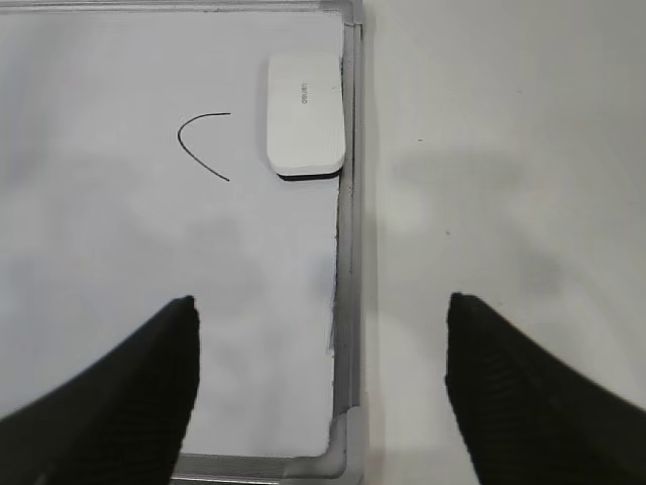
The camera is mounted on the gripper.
If I drew a straight line from the point at 295,55 to the point at 565,207, how long would it be, in centimeters? Answer in a sentence.

It's about 27.1cm.

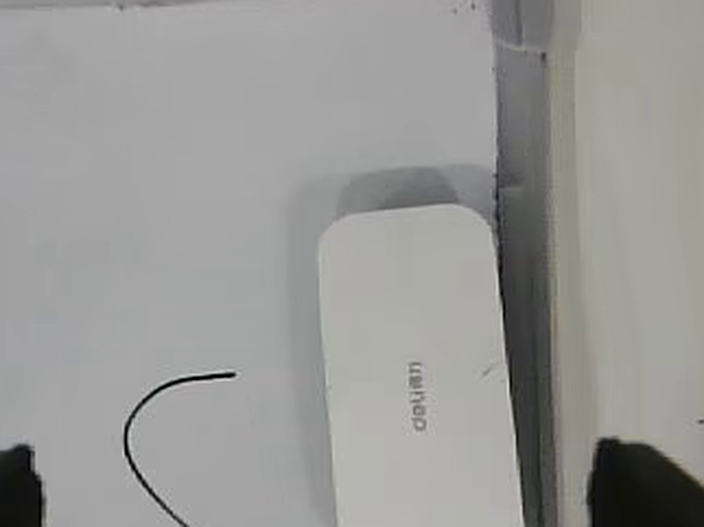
If I drew a straight line from the point at 81,60 to the point at 167,147, how long would it be, in centimeters? Answer in a sentence.

It's about 5.4cm.

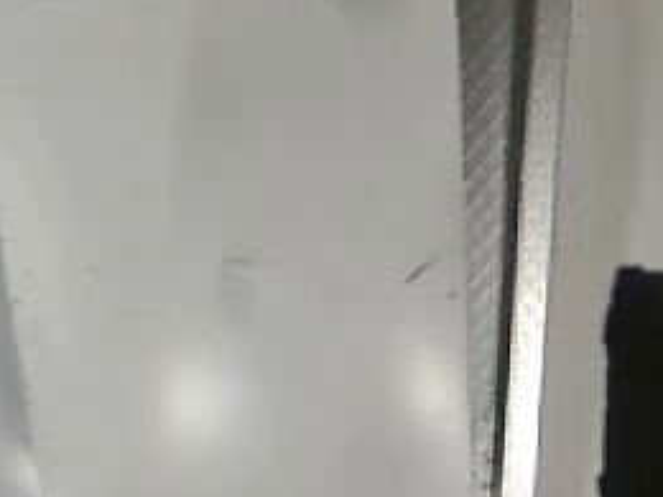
If I drew a straight line from the point at 276,434 to the point at 381,123, how long would it be, in centimeters? Answer in a sentence.

It's about 5.2cm.

